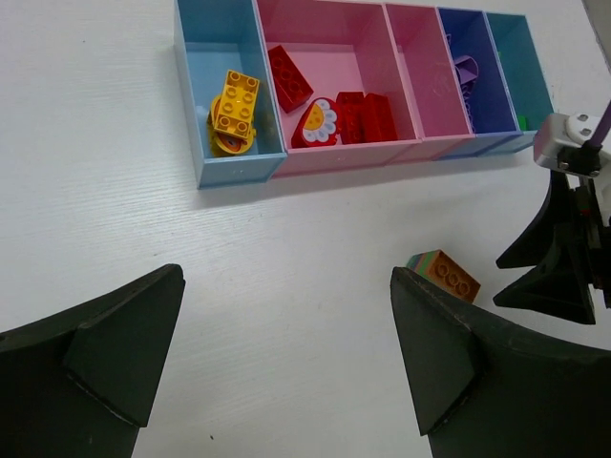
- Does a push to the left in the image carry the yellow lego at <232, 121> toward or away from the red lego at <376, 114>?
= away from
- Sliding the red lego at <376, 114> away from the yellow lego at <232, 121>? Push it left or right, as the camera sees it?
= right
